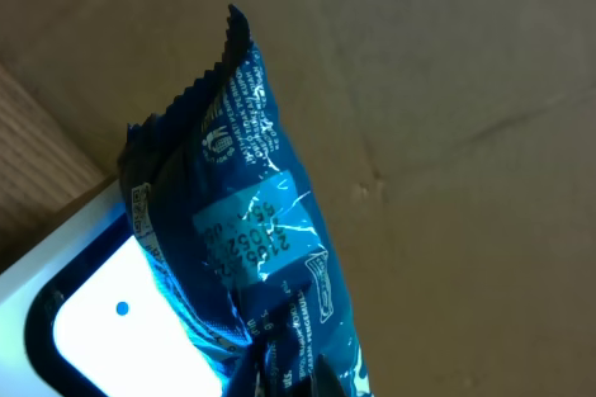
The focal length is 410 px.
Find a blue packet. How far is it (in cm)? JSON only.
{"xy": [225, 214], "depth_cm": 8.6}
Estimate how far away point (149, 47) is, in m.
0.189
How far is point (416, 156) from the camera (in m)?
0.209
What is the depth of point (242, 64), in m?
0.088
